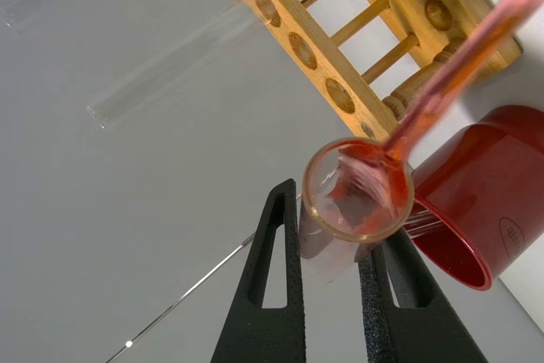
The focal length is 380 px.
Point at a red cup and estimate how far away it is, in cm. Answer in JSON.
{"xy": [497, 181], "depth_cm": 19.8}
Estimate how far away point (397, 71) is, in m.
0.303
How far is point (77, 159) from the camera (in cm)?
37.6
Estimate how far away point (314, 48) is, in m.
0.181
